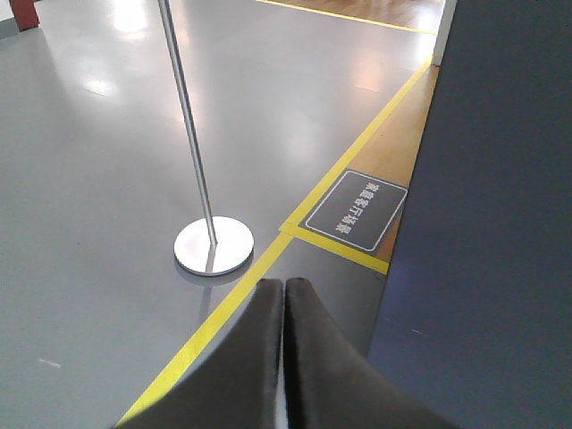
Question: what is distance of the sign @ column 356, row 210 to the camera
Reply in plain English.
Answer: The camera is 175 centimetres from the sign @ column 356, row 210.

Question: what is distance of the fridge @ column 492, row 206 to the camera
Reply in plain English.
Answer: The camera is 49 centimetres from the fridge @ column 492, row 206.

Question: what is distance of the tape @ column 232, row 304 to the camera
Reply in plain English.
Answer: The camera is 141 centimetres from the tape @ column 232, row 304.

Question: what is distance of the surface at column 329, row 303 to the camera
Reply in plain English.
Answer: The camera is 140 centimetres from the surface at column 329, row 303.

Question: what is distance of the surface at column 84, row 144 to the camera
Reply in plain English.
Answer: The camera is 215 centimetres from the surface at column 84, row 144.

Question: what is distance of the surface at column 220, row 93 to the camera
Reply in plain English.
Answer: The camera is 257 centimetres from the surface at column 220, row 93.

